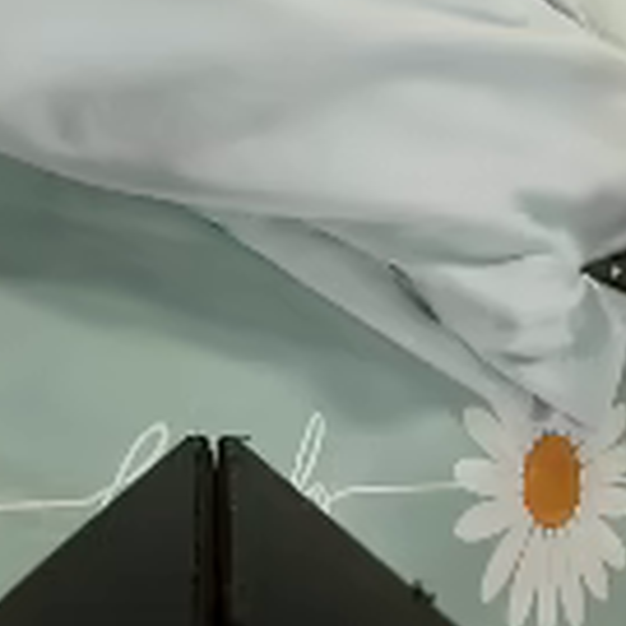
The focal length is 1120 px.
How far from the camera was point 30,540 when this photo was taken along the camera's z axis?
31.1 cm

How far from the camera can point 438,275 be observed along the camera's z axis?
401 mm

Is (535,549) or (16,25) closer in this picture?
(16,25)

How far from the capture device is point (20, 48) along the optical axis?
29.8 centimetres

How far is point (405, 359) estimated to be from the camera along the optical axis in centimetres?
41.7

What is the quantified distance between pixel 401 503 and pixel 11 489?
156 millimetres

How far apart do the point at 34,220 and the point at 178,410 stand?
0.075 meters

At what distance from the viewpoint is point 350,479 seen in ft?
1.294

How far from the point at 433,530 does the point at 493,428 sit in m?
0.052

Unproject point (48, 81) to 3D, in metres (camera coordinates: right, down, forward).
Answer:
(-0.072, -0.064, 0.300)

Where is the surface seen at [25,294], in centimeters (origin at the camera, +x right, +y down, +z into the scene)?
(-8.2, -0.5, 31.4)

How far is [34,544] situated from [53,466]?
2.3 centimetres

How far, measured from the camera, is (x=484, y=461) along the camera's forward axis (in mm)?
443

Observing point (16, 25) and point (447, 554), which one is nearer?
point (16, 25)

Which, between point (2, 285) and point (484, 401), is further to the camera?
point (484, 401)

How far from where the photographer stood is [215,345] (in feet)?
1.177

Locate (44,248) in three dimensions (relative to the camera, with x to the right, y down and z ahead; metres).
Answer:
(-0.078, -0.019, 0.319)

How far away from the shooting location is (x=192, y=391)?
1.153ft

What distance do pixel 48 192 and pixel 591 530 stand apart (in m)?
0.287

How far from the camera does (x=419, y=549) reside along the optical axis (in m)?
0.415

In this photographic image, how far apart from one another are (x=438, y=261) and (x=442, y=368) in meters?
0.051
